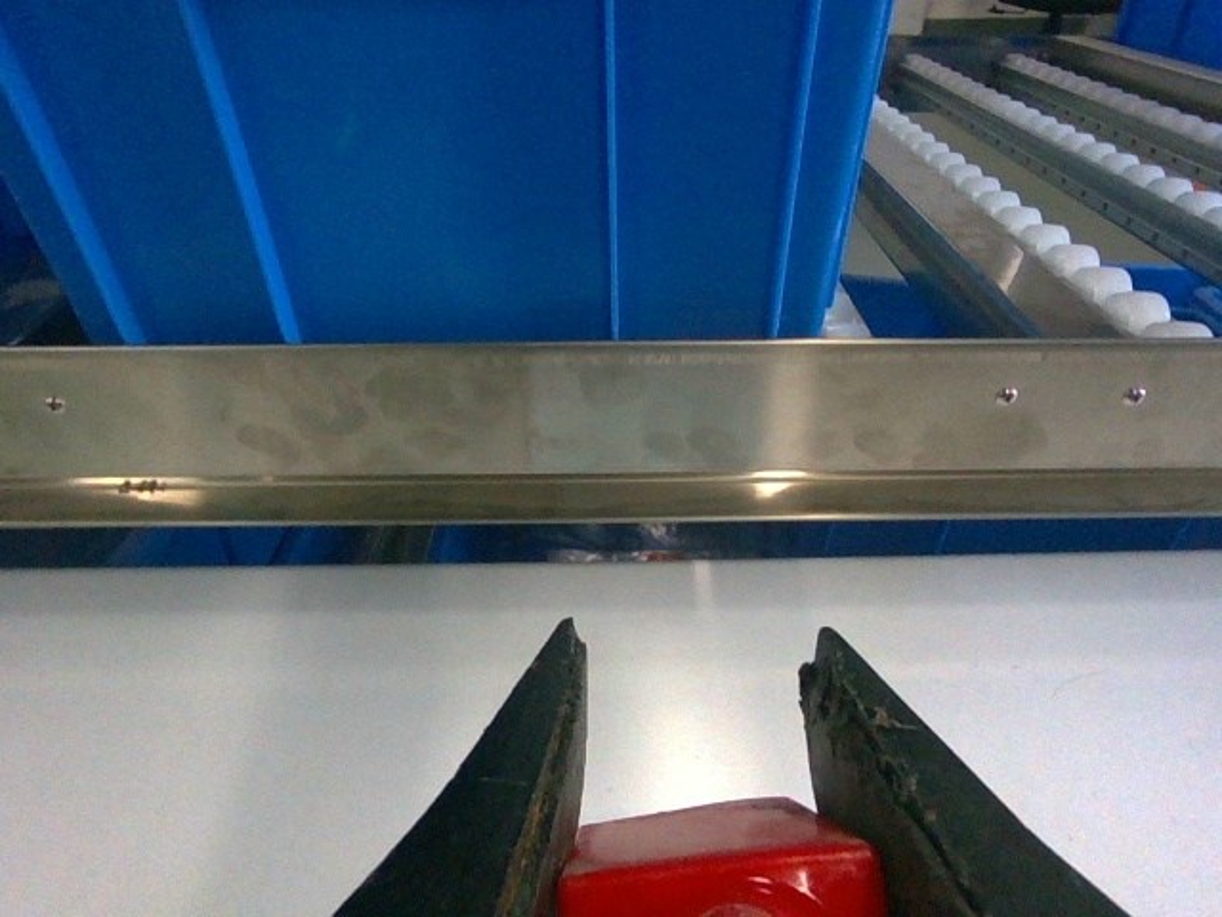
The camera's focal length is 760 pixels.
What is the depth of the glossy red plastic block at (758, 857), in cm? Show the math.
True size ~ 3.0 cm
Opposite edges: (571, 857), (875, 857)
Size in the image = 875 - 571 = 304 px
Distance from the camera = focal length * true size / size in the image = 760 * 3.0 / 304 = 7.5 cm
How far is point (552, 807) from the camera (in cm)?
7.3
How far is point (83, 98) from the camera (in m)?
0.260
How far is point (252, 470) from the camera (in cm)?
34.2
